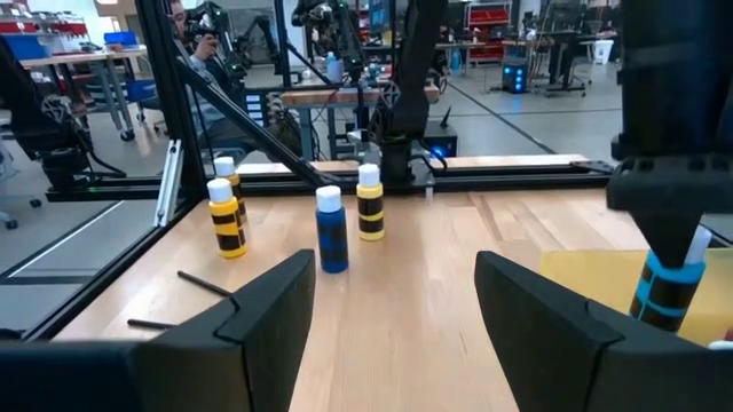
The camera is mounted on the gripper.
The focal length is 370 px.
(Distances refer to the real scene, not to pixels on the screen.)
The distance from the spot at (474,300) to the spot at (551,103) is 5.462m.
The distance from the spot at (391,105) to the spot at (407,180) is 0.134m.
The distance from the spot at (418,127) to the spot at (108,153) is 4.163m.
